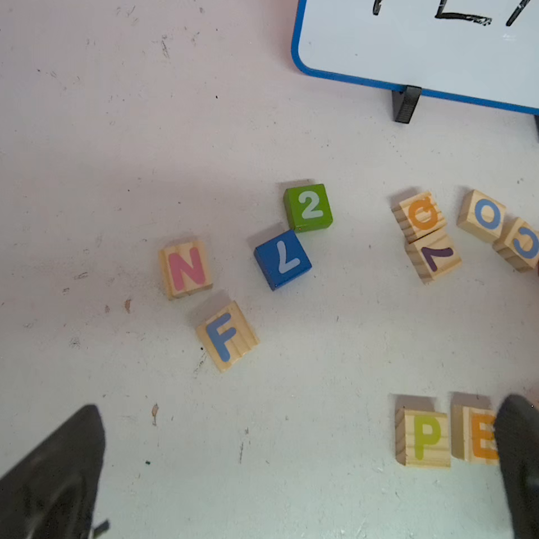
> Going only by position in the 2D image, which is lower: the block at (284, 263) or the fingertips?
the fingertips
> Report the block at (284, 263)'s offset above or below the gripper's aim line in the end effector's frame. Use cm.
down by 5.5
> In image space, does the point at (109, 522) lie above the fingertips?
no
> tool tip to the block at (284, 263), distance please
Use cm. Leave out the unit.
16.1
